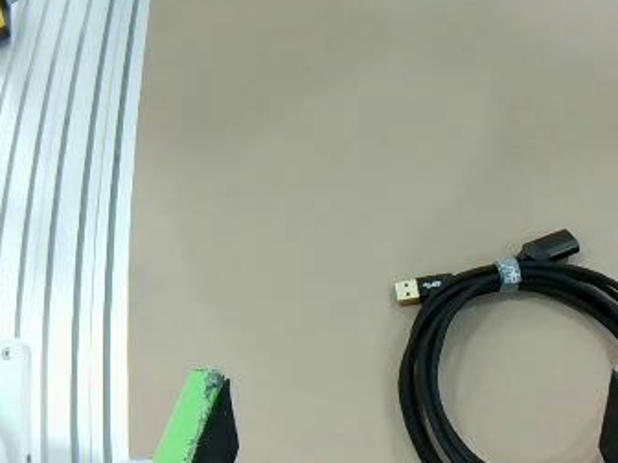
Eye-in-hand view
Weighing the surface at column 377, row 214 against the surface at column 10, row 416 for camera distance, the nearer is the surface at column 377, row 214.
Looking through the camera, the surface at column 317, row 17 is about 0.470 m away.
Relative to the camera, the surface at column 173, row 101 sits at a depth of 0.453 m.
